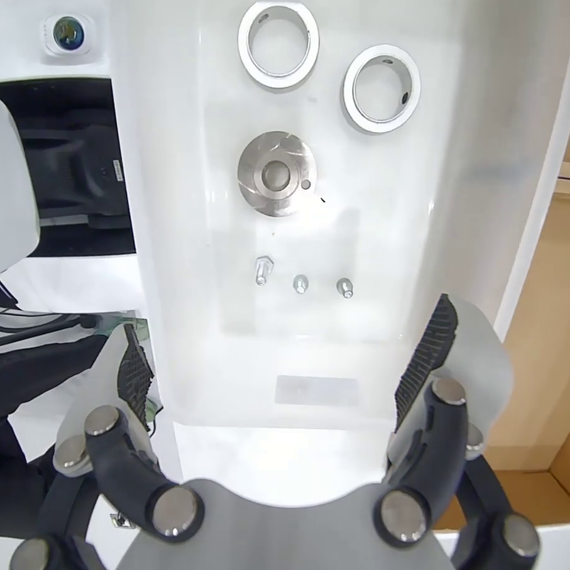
> how wide would u say the flange @ (276, 173) is
0.05 meters
> Estimate the distance that separates the tray @ (408, 238) and the flange @ (276, 173).
0.11 meters
> How far back from the lens is the flange @ (276, 173)?
0.20 meters
